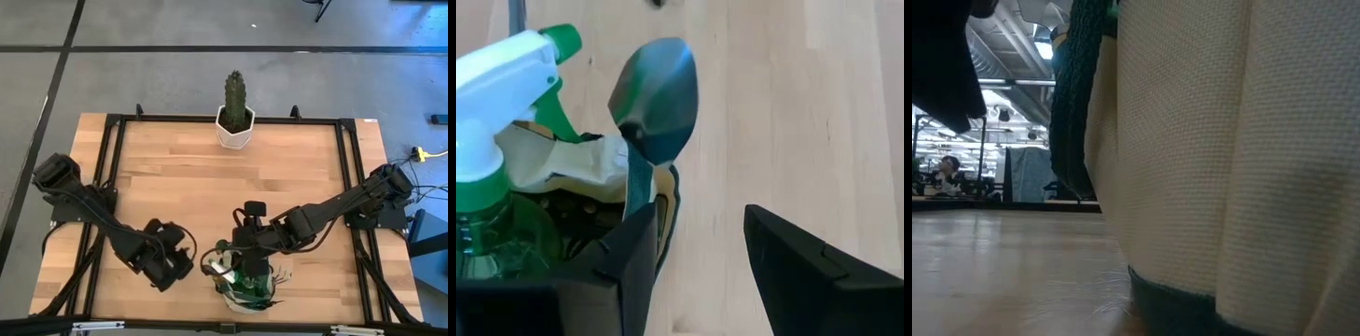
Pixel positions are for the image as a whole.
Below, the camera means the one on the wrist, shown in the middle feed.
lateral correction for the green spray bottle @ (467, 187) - left
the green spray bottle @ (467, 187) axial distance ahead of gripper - 0.015 metres
